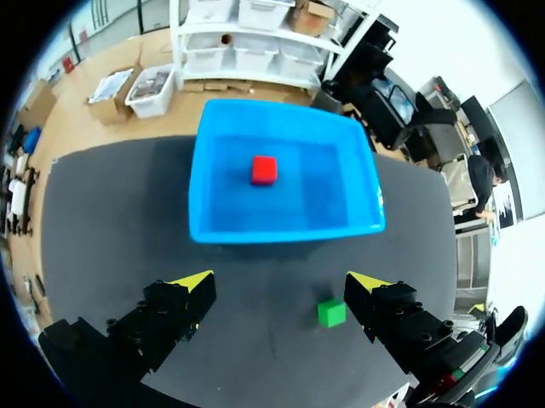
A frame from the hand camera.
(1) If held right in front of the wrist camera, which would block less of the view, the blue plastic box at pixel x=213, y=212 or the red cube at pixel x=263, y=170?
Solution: the red cube
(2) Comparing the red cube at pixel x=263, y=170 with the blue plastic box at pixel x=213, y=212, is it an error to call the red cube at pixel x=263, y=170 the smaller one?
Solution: no
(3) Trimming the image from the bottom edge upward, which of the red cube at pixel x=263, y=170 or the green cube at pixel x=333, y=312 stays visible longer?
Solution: the red cube
